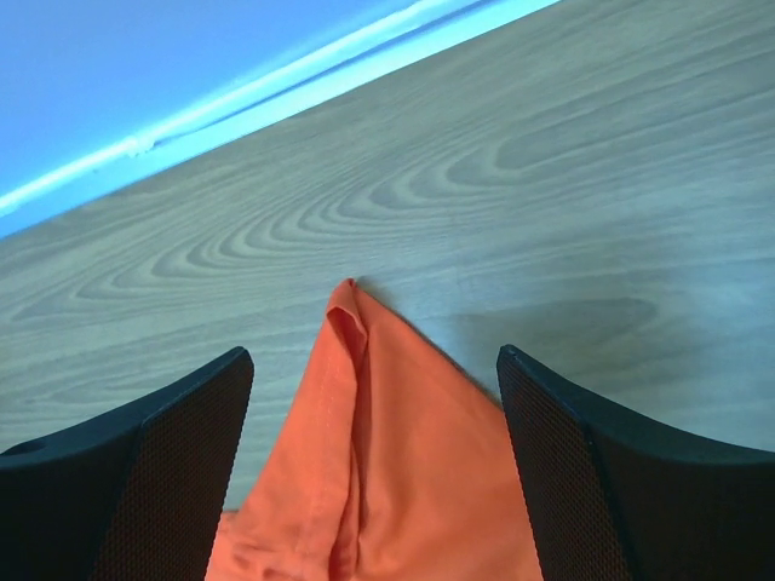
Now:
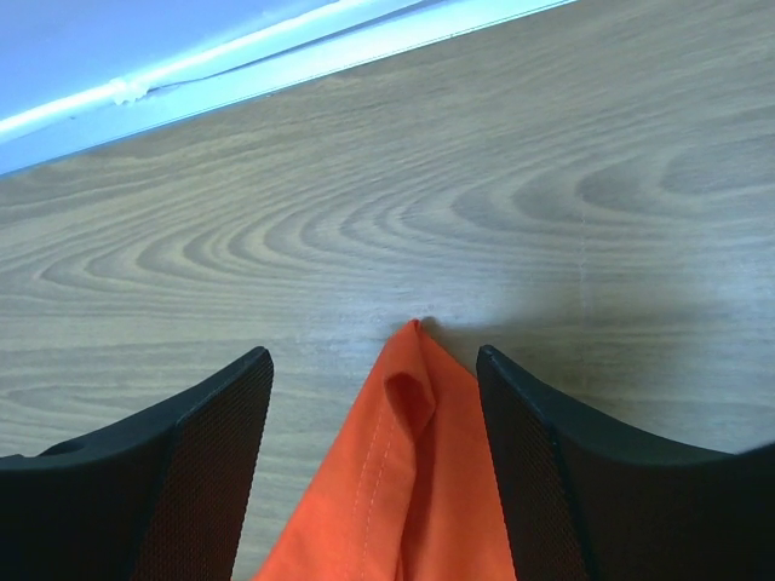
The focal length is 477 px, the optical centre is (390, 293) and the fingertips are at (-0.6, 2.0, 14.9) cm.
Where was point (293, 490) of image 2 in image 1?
[277, 425]
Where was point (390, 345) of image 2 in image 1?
[333, 297]
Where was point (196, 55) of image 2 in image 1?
[189, 114]
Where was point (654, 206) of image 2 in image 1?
[493, 179]
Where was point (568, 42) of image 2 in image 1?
[431, 81]
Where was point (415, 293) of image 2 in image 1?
[350, 261]
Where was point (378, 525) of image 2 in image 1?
[334, 429]
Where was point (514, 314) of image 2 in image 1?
[414, 265]
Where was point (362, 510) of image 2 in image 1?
[323, 420]
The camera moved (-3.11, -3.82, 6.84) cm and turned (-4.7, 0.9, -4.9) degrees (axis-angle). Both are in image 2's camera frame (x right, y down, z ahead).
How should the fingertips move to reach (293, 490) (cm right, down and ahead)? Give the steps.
Match in image 1: (277, 425)
Lens distortion: small
With the camera's turn undone = (277, 425) rotated by (4.7, -0.9, 4.9) degrees = (262, 374)
Parallax in y = 374 - 490 = -116 px
Pixels from centre = 374 - 293 = 81 px
Depth = (focal length * move down - pixels from centre * move ahead) / parallax = (477 * (-3.82) - 81 * 6.84) / (-116) = (-1822.14 - 554.04) / (-116) = -2376.18 / (-116) = 20.5 cm
Right of the camera = (x - centre x) * depth / focal length = (293 - 390) * 20.5 / 477 = -4.2 cm
Down from the camera = (y - centre y) * depth / focal length = (490 - 293) * 20.5 / 477 = 8.5 cm
Offset = (right, down, depth) - fingertips = (-4.2, 8.5, 20.5) - (-0.6, 2.0, 14.9) = (-3.6, 6.5, 5.6) cm
Between the fingers? no
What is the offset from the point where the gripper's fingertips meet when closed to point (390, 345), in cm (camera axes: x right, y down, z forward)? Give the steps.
Match in image 1: (333, 297)
Lens distortion: small
With the camera's turn undone = (333, 297) rotated by (4.7, -0.9, 4.9) degrees = (327, 253)
Parallax in y = 253 - 345 = -92 px
Pixels from centre = 253 - 293 = -40 px
Depth = (focal length * move down - pixels from centre * move ahead) / parallax = (477 * (-3.82) - (-40) * 6.84) / (-92) = (-1822.14 - (-273.6)) / (-92) = -1548.54 / (-92) = 16.8 cm
Right of the camera = (x - centre x) * depth / focal length = (390 - 390) * 16.8 / 477 = 0.0 cm
Down from the camera = (y - centre y) * depth / focal length = (345 - 293) * 16.8 / 477 = 1.8 cm
Offset = (right, down, depth) - fingertips = (0.0, 1.8, 16.8) - (-0.6, 2.0, 14.9) = (0.6, -0.2, 1.9) cm
Between the fingers? maybe
